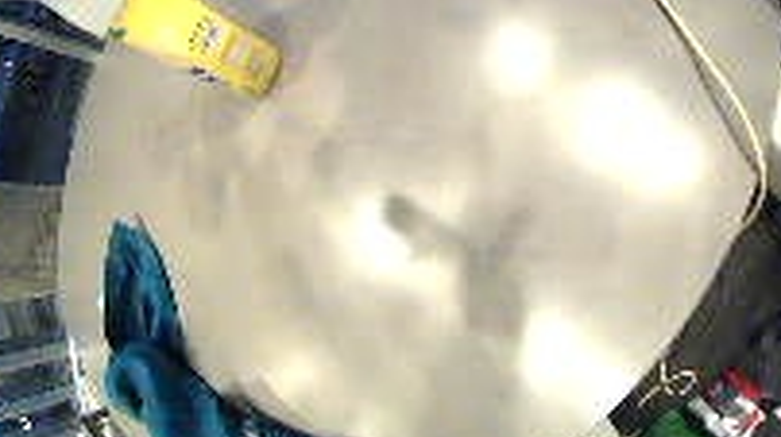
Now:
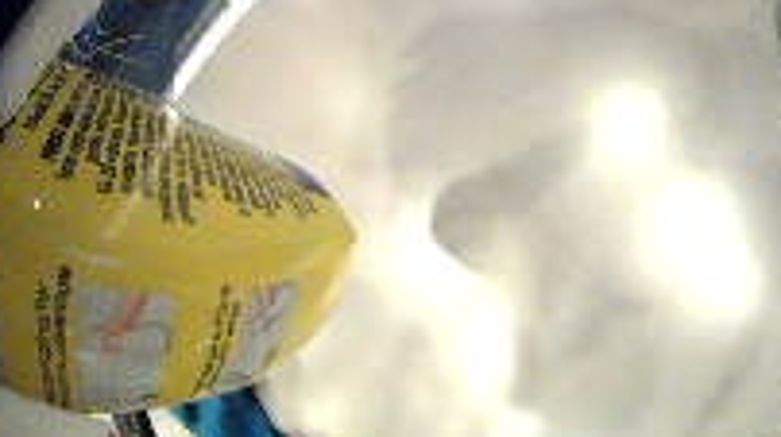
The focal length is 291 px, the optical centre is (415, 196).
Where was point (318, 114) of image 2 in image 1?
[165, 84]
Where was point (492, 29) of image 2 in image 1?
out of view
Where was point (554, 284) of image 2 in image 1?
[355, 95]
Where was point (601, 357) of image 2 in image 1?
[426, 137]
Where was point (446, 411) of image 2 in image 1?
[318, 268]
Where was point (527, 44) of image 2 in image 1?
out of view
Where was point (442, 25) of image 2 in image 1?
out of view
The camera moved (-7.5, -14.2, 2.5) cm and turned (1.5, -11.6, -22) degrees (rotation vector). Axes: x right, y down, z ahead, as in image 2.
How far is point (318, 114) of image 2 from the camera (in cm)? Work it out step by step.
In image 1: (165, 84)
Lens distortion: too large to triangulate
Depth: about 31.8 cm
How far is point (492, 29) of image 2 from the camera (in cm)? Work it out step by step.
In image 1: out of view, so can't triangulate
Depth: about 25.6 cm
